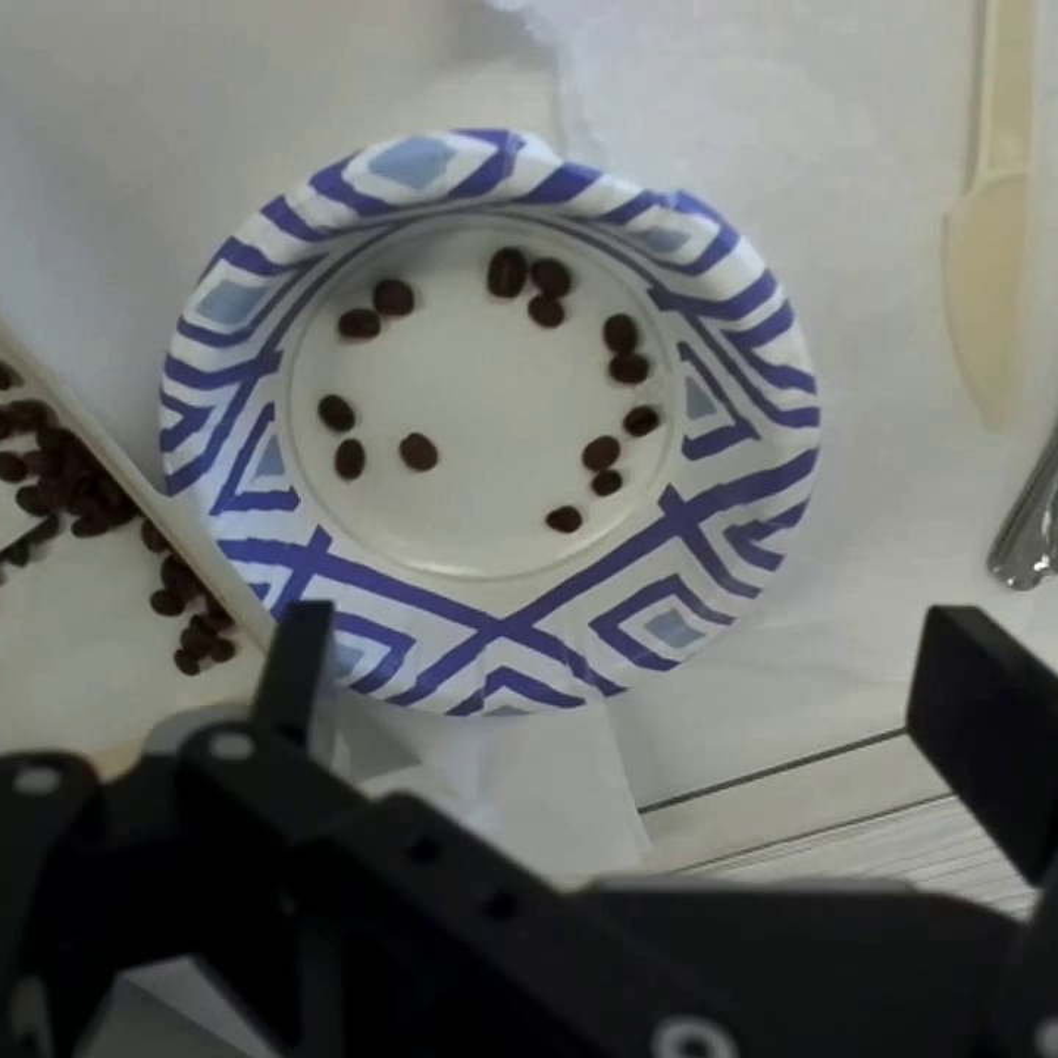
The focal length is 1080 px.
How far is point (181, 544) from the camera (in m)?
0.25
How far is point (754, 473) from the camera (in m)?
0.25
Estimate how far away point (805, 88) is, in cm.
22.8
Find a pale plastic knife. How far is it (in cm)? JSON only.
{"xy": [991, 279], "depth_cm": 25.1}
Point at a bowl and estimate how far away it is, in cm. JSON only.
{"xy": [485, 398], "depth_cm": 27.5}
